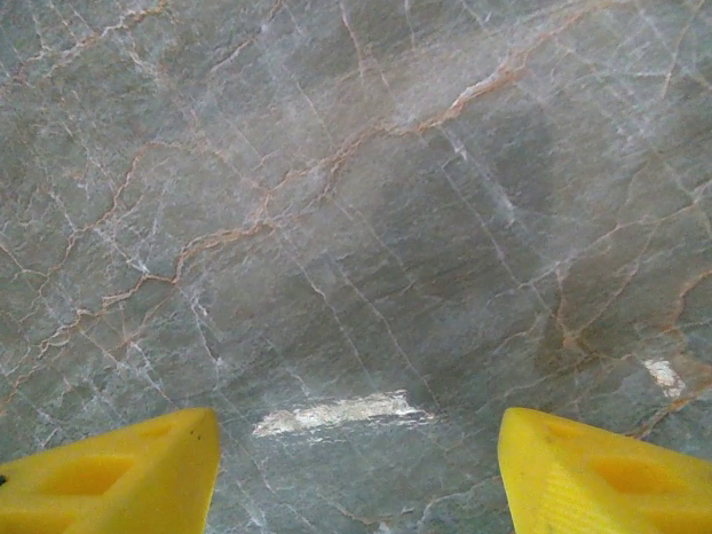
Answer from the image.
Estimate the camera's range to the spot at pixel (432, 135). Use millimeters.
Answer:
91 millimeters.
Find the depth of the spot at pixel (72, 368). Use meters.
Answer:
0.128 meters.
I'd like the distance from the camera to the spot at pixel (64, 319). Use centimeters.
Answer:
12.5 centimeters.
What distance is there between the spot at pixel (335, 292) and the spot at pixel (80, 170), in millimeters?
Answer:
73 millimeters.
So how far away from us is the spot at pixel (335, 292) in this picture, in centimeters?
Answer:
10.3 centimeters.
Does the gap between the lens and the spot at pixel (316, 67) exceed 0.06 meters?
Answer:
Yes.
